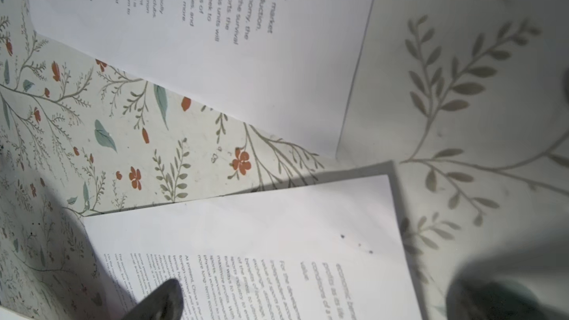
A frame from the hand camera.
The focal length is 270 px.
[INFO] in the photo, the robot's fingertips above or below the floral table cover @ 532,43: below
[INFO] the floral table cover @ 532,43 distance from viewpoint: 73 mm
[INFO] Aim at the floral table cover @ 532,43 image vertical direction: up
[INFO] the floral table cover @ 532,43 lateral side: right
